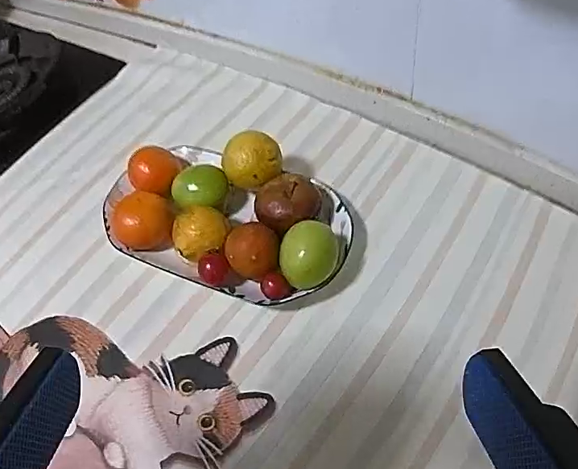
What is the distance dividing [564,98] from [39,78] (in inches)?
27.48

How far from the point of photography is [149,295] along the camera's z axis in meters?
0.494

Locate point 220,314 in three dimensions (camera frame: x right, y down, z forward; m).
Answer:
(-0.066, 0.077, 0.478)

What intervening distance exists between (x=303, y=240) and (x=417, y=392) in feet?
0.560

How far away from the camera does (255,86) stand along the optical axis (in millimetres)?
667

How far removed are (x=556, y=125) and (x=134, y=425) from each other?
512 mm

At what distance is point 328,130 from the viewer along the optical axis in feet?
1.991

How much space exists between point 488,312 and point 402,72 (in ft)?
0.922

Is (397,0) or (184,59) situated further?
(184,59)

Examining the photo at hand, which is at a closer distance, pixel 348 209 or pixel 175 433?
pixel 175 433

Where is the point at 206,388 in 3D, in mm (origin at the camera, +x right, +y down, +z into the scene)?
(-74, 141, 435)

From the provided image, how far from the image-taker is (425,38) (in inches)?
19.10

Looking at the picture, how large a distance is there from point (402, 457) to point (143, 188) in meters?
0.370

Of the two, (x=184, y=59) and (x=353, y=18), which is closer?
(x=353, y=18)

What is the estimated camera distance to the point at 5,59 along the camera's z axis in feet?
2.410

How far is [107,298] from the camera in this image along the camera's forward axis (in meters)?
0.495

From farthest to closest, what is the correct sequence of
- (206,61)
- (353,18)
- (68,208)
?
(206,61)
(68,208)
(353,18)

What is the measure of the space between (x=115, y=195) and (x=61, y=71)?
34.7 centimetres

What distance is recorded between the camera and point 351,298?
1.565ft

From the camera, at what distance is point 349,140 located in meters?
0.596

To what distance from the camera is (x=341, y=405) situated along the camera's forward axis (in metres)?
0.419

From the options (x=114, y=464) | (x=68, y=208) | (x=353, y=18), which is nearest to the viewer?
(x=114, y=464)

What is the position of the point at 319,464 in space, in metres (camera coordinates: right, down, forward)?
(0.027, 0.194, 0.390)
